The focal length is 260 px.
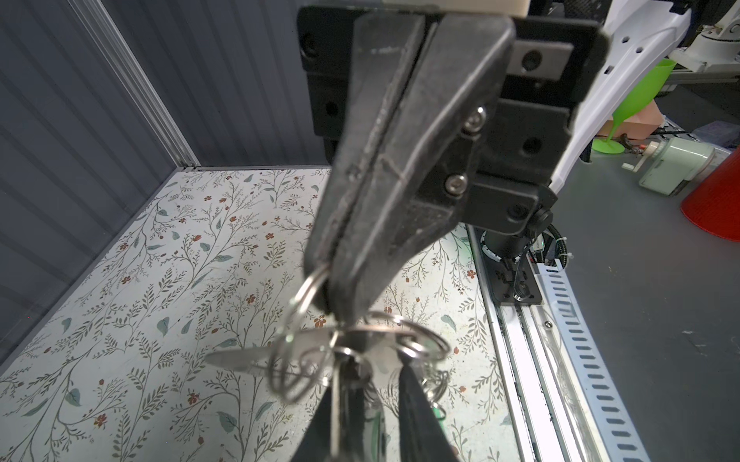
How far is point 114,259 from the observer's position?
0.507 m

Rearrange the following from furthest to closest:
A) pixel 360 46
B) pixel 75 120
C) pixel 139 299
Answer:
pixel 75 120 > pixel 139 299 > pixel 360 46

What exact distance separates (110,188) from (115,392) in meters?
0.413

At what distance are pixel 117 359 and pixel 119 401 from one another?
6.2cm

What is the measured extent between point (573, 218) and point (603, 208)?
0.069 metres

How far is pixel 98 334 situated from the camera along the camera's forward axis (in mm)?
412

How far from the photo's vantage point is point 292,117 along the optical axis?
64.6cm

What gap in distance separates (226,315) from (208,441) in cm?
15.6

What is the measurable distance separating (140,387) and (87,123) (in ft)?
1.628

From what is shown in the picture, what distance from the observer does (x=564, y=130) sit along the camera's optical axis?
8.9cm

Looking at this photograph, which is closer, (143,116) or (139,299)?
(139,299)

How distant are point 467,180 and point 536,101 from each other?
1.42 inches

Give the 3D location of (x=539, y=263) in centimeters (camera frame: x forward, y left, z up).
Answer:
(43.7, -28.3, -5.1)

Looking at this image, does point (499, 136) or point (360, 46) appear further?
point (499, 136)

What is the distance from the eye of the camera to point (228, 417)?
1.074 ft

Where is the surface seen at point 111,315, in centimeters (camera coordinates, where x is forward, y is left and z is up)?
(43.0, 42.3, -13.0)

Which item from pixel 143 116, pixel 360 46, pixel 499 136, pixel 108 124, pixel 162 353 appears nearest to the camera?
pixel 360 46

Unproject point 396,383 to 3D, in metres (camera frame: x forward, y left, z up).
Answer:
(0.332, -0.033, -0.181)

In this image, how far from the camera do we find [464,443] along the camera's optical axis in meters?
0.295

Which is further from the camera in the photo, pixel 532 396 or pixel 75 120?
pixel 75 120

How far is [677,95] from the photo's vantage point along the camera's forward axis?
0.784 meters

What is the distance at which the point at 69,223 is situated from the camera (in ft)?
1.626

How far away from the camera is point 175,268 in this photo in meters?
0.482
